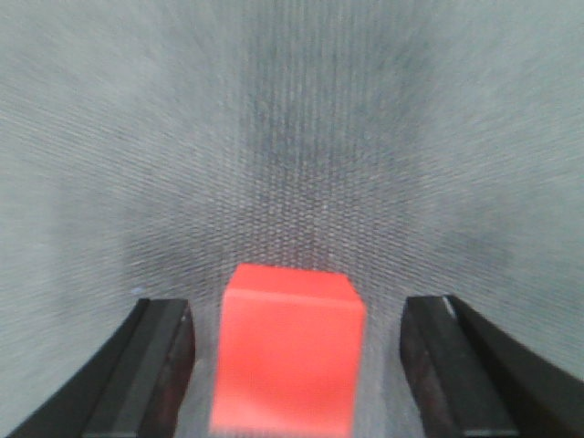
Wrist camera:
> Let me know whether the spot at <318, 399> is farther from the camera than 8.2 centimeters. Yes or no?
yes
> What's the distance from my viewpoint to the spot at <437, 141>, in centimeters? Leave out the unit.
13.7
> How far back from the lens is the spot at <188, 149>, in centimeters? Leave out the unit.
13.5
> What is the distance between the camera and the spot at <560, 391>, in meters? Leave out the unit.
0.070
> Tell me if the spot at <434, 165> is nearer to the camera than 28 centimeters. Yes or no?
yes
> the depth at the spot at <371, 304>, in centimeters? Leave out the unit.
13.8
